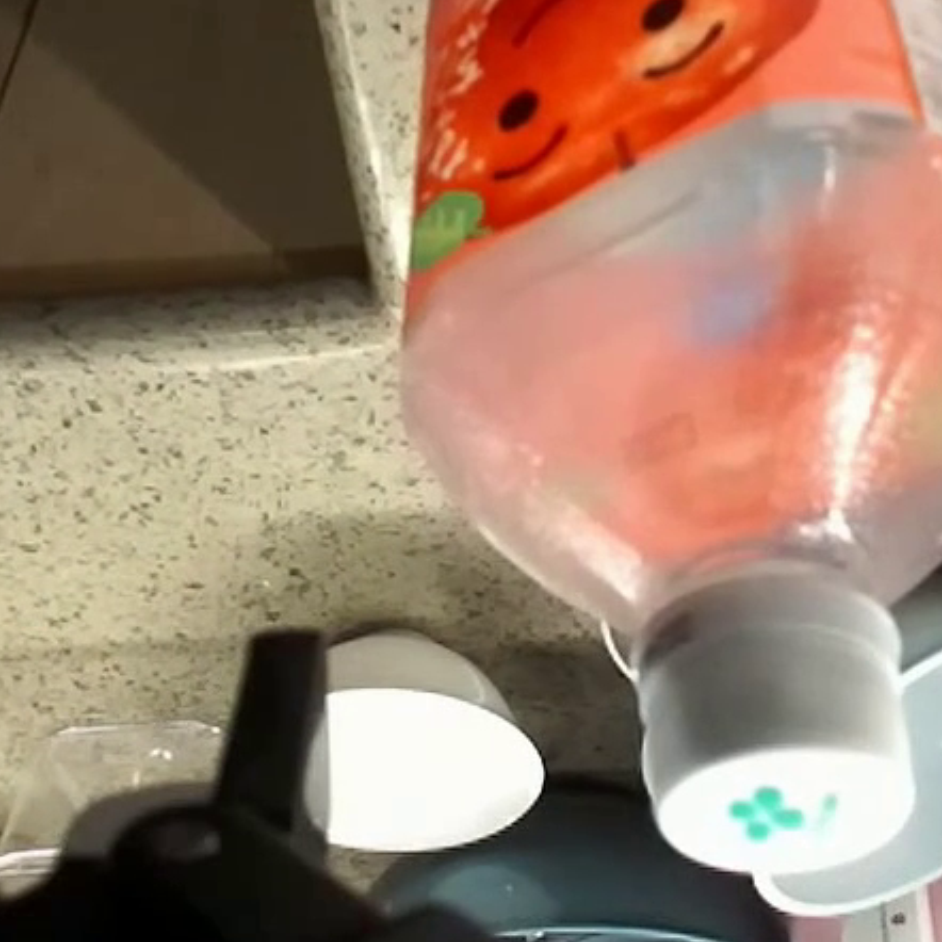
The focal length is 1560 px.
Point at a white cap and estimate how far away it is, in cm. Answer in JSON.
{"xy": [776, 768], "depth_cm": 17.3}
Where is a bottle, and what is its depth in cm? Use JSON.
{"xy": [740, 352], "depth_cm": 19.1}
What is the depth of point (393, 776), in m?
0.65
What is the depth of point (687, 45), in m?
0.21
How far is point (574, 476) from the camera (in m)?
0.20
